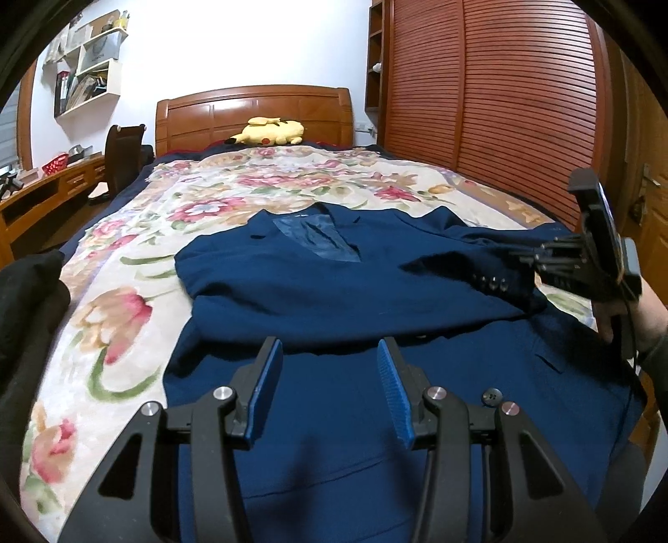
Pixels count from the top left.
[request] I'd like the distance from the camera to the wooden headboard at x=251, y=113. Roughly is fine.
[reply] about 145 centimetres
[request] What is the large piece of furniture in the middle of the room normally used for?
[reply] Sleeping
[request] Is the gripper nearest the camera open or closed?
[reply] Open
[request] Given the floral bedspread at x=125, y=318 and the yellow plush toy at x=267, y=132, return the one closer to the camera.
[reply] the floral bedspread
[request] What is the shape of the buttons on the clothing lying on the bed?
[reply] Round
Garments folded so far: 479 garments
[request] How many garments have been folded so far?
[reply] So far, 479 garments have been folded.
[request] Distance from the wooden headboard at x=251, y=113 to the floral bedspread at x=125, y=318? Roughly is fine.
[reply] about 172 centimetres
[request] Point x=225, y=101 closer than 100 centimetres to the lens? Return a boolean.
[reply] false
